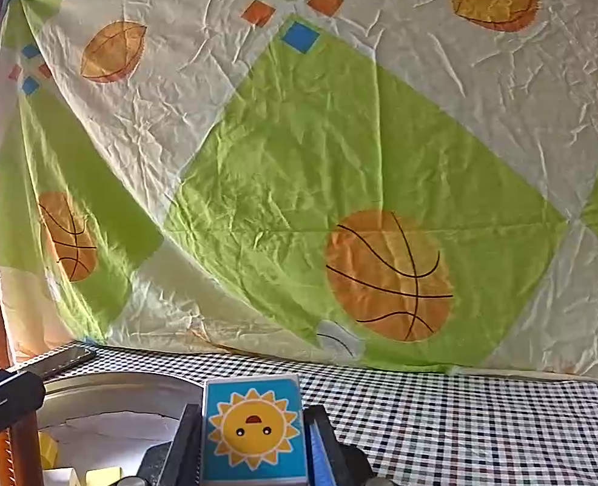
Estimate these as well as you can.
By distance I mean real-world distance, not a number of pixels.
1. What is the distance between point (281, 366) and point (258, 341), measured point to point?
That's roughly 50 millimeters.
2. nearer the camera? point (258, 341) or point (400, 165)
Pretty sure it's point (400, 165).
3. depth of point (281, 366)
Maybe 491 millimeters.
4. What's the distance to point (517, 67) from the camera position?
Around 366 millimeters.
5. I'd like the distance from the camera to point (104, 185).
About 539 millimeters.
